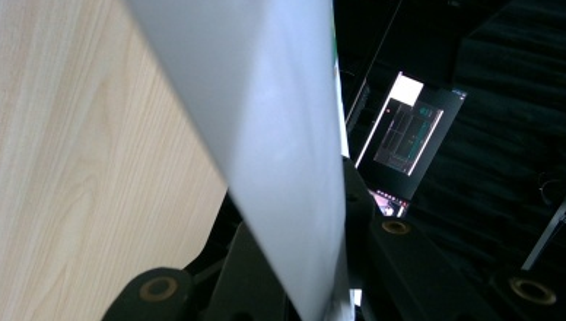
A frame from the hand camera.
**Measure how far the surface at (133, 202) and the surface at (50, 183) are from each other. (Unit: centimeters) Format: JSON**
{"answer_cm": 10.7}

**From the camera's point of view, which is nearer: the surface at (148, 228) or the surface at (422, 159)? Format: JSON**
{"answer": "surface at (148, 228)"}

**Which sits in front relative to the camera, the surface at (133, 202) or the surface at (24, 153)? Format: JSON**
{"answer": "surface at (24, 153)"}

**For the surface at (181, 167) and the surface at (455, 67), which is farther from the camera? Format: JSON**
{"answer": "surface at (455, 67)"}

**Is the surface at (50, 183) in excess of 9.9cm from the lens? Format: JSON**
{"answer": true}

**Find the distance between the surface at (422, 159) and the surface at (24, 153). (Unit: centimeters) Format: JSON**
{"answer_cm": 167.4}

